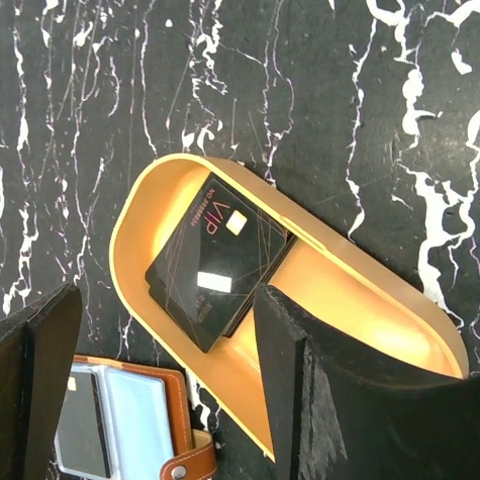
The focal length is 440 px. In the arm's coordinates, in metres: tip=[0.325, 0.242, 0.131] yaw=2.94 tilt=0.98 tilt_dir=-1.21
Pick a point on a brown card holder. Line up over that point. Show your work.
Brown card holder: at (197, 450)
Going straight down, the gripper lands at: (287, 261)
Error right in the picture ~ -0.057 m
Error up in the picture ~ -0.124 m
Picture right, in the arm's axes = (cos(yaw), sin(yaw)) = (cos(2.94), sin(2.94)) = (-0.980, 0.200)
Picture up, in the arm's axes = (-sin(yaw), cos(yaw)) = (-0.200, -0.980)
Move = error right * picture right + error up * picture up = -0.057 * (-0.980, 0.200) + (-0.124) * (-0.200, -0.980) = (0.081, 0.110) m
Goal = tip + move = (0.325, 0.242) + (0.081, 0.110) = (0.406, 0.352) m
Distance to move = sqrt(0.081**2 + 0.110**2) = 0.137 m
Already lined up (within 0.02 m)? 0.137 >= 0.02, so no
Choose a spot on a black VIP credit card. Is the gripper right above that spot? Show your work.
Black VIP credit card: at (223, 250)
Going straight down, the gripper lands at: (287, 261)
Error right in the picture ~ -0.032 m
Error up in the picture ~ 0.005 m
Picture right, in the arm's axes = (cos(yaw), sin(yaw)) = (cos(2.94), sin(2.94)) = (-0.980, 0.200)
Picture up, in the arm's axes = (-sin(yaw), cos(yaw)) = (-0.200, -0.980)
Move = error right * picture right + error up * picture up = -0.032 * (-0.980, 0.200) + 0.005 * (-0.200, -0.980) = (0.030, -0.011) m
Goal = tip + move = (0.325, 0.242) + (0.030, -0.011) = (0.355, 0.231) m
Distance to move = sqrt(0.030**2 + (-0.011)**2) = 0.032 m
Lined up (within 0.02 m)? 0.032 >= 0.02, so no
